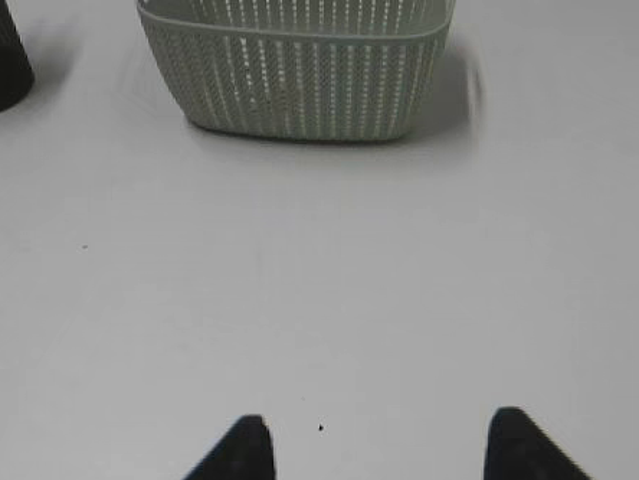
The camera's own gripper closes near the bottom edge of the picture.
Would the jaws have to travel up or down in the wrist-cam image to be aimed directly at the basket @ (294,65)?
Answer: up
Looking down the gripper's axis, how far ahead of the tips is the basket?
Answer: about 37.7 centimetres
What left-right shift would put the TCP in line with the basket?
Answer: left by 4.9 centimetres
